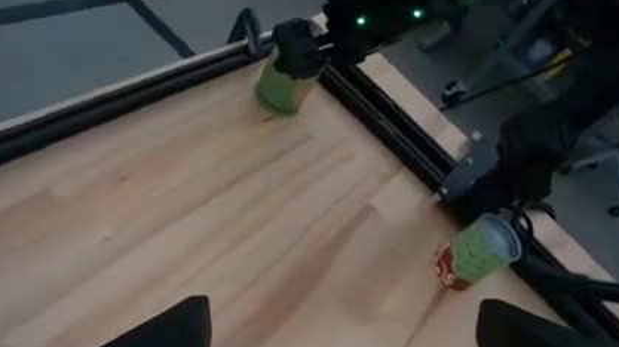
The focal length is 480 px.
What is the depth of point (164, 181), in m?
0.492
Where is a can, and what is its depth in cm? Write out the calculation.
Location: (483, 246)
Edges: (437, 273), (514, 228)
Apparent size = √((514 - 437)² + (273 - 228)²) = 89 px
Real size ≈ 10.6 cm
Depth = focal length · real size / apparent size = 480 · 10.6 / 89 = 57.2 cm
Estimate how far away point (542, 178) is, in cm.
60.0
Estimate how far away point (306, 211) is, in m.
0.561
